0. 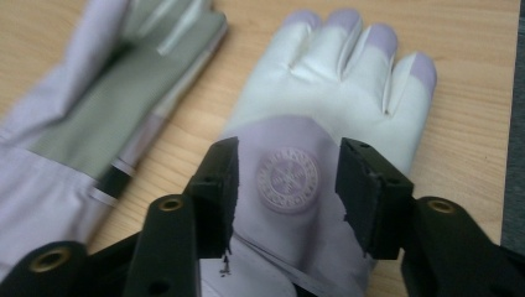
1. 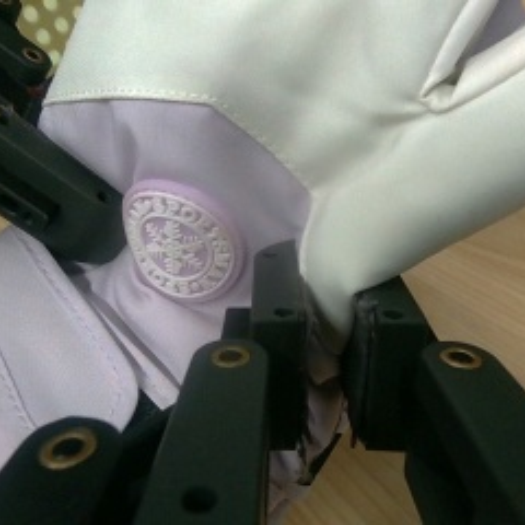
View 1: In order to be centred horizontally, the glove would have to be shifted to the left.
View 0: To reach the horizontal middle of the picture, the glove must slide right.
